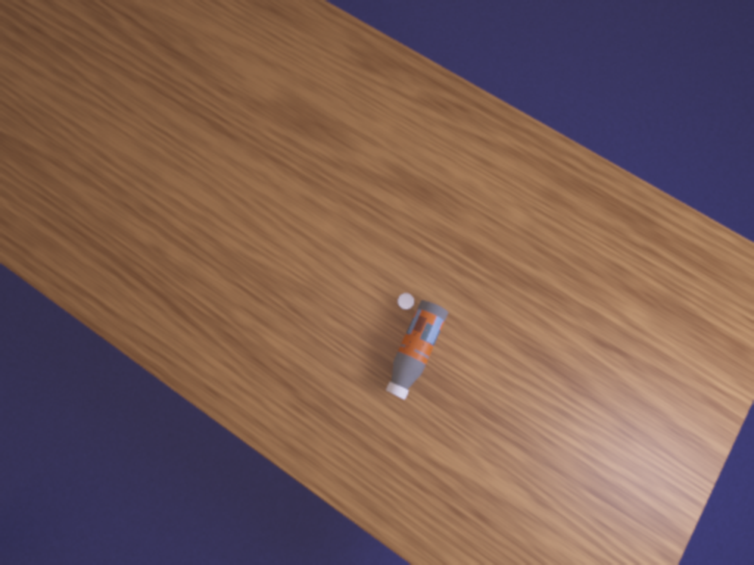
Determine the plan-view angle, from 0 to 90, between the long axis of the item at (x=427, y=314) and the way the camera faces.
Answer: about 24°
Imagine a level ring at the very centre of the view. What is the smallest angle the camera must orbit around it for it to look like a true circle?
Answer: about 13°
